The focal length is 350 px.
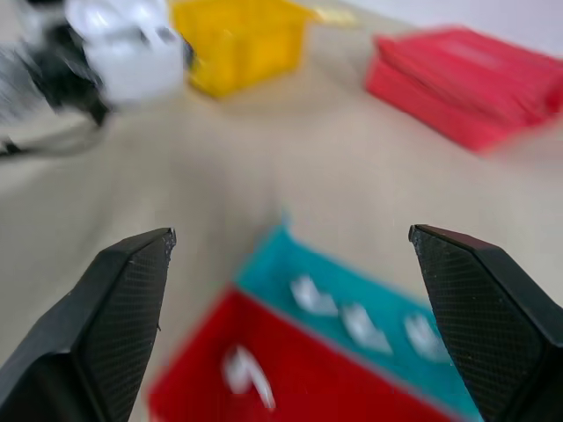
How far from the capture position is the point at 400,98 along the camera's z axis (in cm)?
45.4

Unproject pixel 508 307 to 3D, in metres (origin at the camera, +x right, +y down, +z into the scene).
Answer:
(0.042, 0.018, 0.062)

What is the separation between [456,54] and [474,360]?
18.98 inches

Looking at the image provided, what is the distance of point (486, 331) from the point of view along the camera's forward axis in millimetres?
67

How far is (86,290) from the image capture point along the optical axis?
0.06 metres

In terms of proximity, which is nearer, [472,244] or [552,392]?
[552,392]

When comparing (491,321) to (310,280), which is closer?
(491,321)

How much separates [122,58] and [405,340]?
23.6 centimetres

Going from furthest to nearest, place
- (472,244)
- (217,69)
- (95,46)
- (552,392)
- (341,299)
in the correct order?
(217,69), (341,299), (95,46), (472,244), (552,392)

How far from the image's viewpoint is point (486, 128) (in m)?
0.39

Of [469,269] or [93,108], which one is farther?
[93,108]

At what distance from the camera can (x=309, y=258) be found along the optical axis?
0.843 feet

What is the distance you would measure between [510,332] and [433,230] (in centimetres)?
3.6

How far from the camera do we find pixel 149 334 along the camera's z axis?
81 mm

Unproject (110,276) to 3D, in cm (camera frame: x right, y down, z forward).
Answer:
(-3.2, 1.3, 6.7)

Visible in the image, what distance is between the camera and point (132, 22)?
0.613 feet

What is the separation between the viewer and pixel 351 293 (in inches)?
9.60

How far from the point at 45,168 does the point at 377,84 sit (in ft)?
1.33

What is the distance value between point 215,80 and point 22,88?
0.20m

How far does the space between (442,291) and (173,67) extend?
18.8 centimetres

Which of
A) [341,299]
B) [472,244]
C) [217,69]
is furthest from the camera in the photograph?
[217,69]

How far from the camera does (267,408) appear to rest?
191 mm

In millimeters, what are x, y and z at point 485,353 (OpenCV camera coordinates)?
(42, 29, 68)
